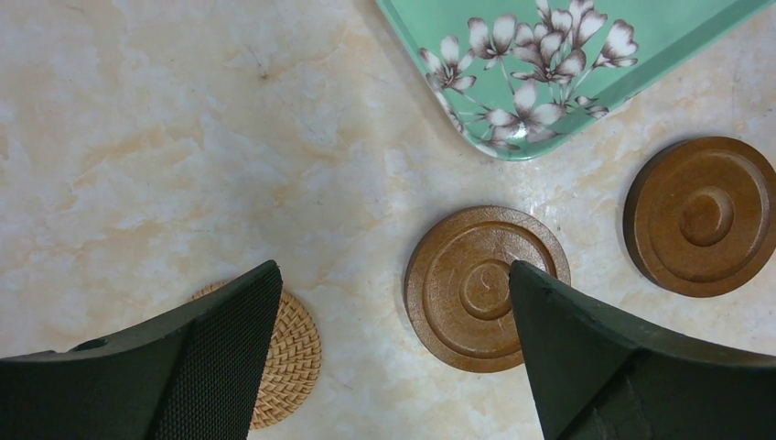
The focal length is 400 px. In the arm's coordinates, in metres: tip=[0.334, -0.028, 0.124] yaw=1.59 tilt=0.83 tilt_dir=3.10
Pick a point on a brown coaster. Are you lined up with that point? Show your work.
Brown coaster: at (489, 236)
Going straight down, the gripper lands at: (383, 242)
Offset right in the picture ≈ 0.067 m
Offset up in the picture ≈ 0.005 m
Picture right, in the arm's axes = (cos(yaw), sin(yaw)) = (cos(1.59), sin(1.59)) = (-0.019, 1.000)
Picture up, in the arm's axes = (-sin(yaw), cos(yaw)) = (-1.000, -0.019)
Move = offset right × picture right + offset up × picture up = 0.067 × (-0.019, 1.000) + 0.005 × (-1.000, -0.019) = (-0.006, 0.067) m
Target = tip + move = (0.334, -0.028) + (-0.006, 0.067) = (0.328, 0.039) m
Length of the move = √((-0.006)² + 0.067²) = 0.067 m
Lined up (within 0.02 m)? 0.067 ≥ 0.02, so no
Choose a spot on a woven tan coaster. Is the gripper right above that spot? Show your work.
Woven tan coaster: at (292, 367)
Going straight down, the gripper lands at: (383, 242)
Offset right in the picture ≈ -0.059 m
Offset up in the picture ≈ -0.080 m
Picture right, in the arm's axes = (cos(yaw), sin(yaw)) = (cos(1.59), sin(1.59)) = (-0.019, 1.000)
Picture up, in the arm's axes = (-sin(yaw), cos(yaw)) = (-1.000, -0.019)
Move = offset right × picture right + offset up × picture up = -0.059 × (-0.019, 1.000) + (-0.080) × (-1.000, -0.019) = (0.081, -0.057) m
Target = tip + move = (0.334, -0.028) + (0.081, -0.057) = (0.415, -0.085) m
Length of the move = √(0.081² + (-0.057)²) = 0.099 m
Lined up (within 0.02 m)? 0.099 ≥ 0.02, so no
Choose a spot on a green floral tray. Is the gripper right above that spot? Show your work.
Green floral tray: at (532, 72)
Going straight down, the gripper lands at: (383, 242)
Offset right in the picture ≈ 0.094 m
Offset up in the picture ≈ 0.108 m
Picture right, in the arm's axes = (cos(yaw), sin(yaw)) = (cos(1.59), sin(1.59)) = (-0.019, 1.000)
Picture up, in the arm's axes = (-sin(yaw), cos(yaw)) = (-1.000, -0.019)
Move = offset right × picture right + offset up × picture up = 0.094 × (-0.019, 1.000) + 0.108 × (-1.000, -0.019) = (-0.110, 0.092) m
Target = tip + move = (0.334, -0.028) + (-0.110, 0.092) = (0.224, 0.064) m
Length of the move = √((-0.110)² + 0.092²) = 0.143 m
Lined up (within 0.02 m)? 0.143 ≥ 0.02, so no
